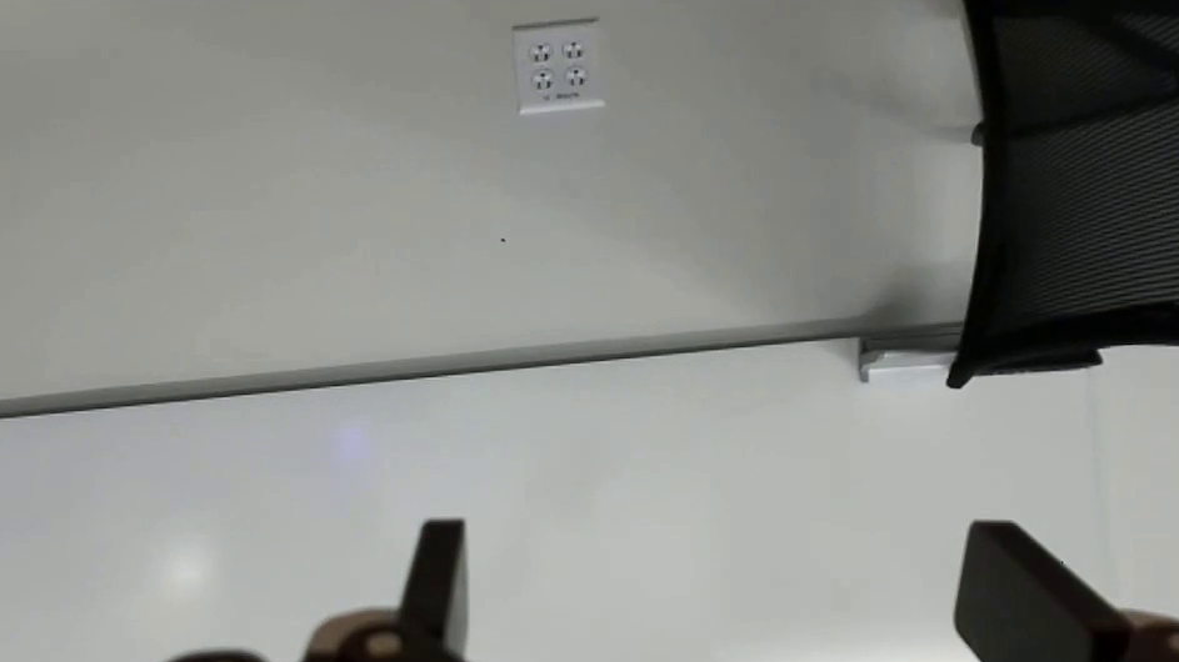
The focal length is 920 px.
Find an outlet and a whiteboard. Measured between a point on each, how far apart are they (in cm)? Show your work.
Outlet: at (560, 59), depth ≈ 119.7 cm
Whiteboard: at (715, 502), depth ≈ 122.8 cm
Difference across the image ≈ 61.7 cm
Depth difference = 122.8 - 119.7 = 3.1 cm
Distance = √(difference across the image² + depth difference²) = √(61.7² + 3.1²) = 61.8 cm
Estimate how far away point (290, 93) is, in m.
1.203
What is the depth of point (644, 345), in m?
1.246
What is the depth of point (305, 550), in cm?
124.9
